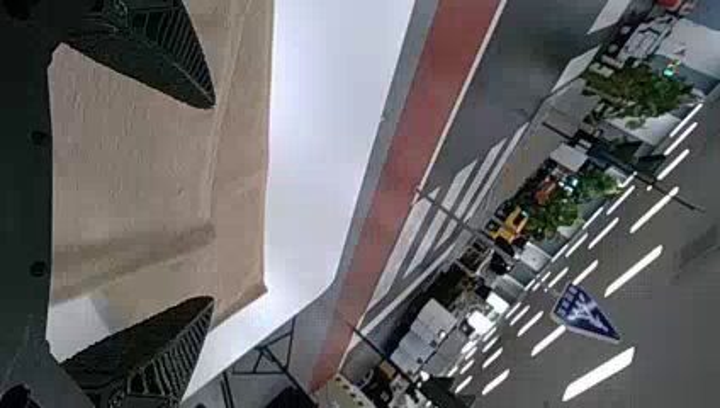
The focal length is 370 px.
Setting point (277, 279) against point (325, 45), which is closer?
point (325, 45)

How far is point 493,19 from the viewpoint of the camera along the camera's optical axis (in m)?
2.650

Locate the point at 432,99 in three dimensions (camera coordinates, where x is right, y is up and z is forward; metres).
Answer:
(0.529, 0.758, 2.704)

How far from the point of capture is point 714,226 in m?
4.579

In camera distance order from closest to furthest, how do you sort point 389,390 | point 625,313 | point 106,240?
point 106,240
point 625,313
point 389,390

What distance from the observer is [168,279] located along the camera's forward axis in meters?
0.369

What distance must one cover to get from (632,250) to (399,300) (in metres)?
4.497

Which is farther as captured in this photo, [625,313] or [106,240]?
[625,313]

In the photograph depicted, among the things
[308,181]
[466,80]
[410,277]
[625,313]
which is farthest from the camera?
[410,277]

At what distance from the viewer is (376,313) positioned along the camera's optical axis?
20.407ft

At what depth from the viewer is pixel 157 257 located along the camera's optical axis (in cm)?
34.2

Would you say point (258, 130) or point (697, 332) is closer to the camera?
point (258, 130)

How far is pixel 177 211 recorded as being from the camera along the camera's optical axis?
1.084 ft

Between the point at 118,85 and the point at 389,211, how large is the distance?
10.891 feet

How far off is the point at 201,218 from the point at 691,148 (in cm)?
1133.7

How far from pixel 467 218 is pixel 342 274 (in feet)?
14.541

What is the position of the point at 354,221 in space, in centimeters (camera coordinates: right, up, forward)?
(-4.9, -15.5, 294.7)

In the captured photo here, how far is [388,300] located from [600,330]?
3838 millimetres

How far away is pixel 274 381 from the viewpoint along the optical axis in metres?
4.058

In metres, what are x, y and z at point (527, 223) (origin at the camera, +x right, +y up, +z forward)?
(4.616, -0.582, 10.132)

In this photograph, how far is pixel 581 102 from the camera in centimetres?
850.1

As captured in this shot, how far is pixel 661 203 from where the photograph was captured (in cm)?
727.0

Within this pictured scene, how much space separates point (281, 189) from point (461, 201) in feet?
18.398
